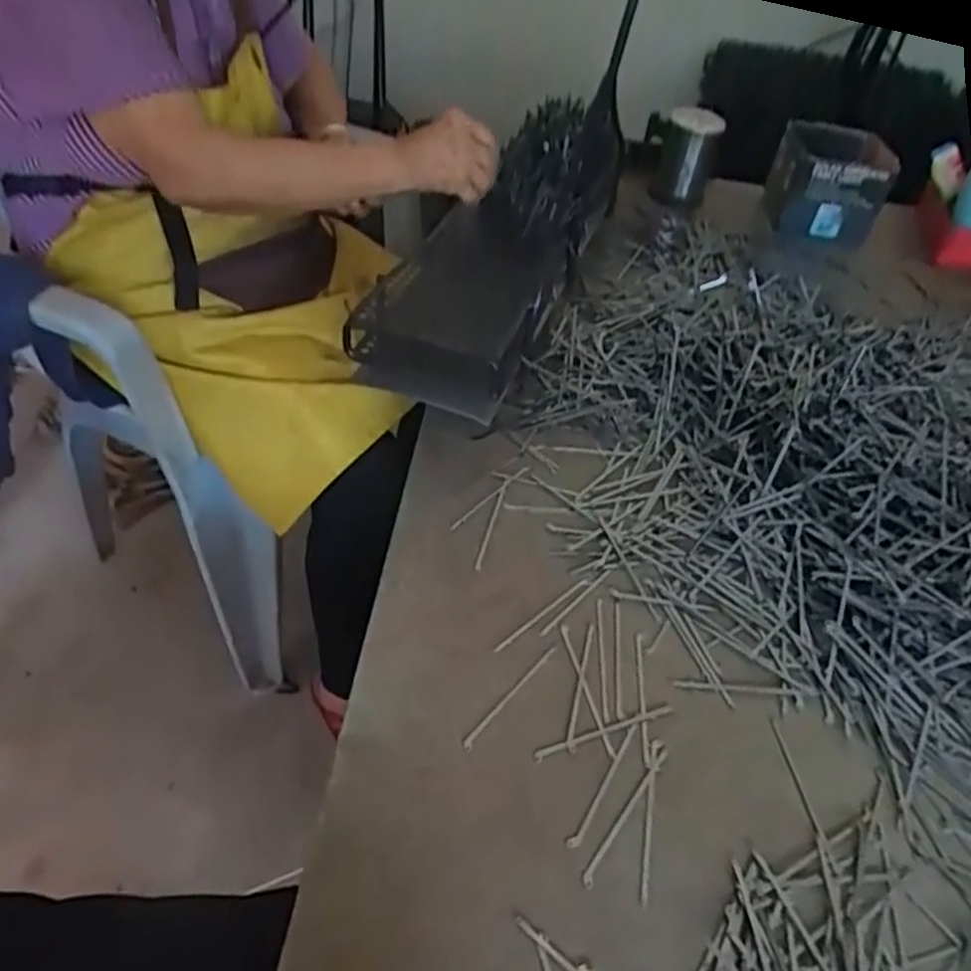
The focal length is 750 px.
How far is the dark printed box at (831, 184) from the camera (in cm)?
104.2
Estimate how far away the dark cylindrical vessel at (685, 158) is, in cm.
103.9
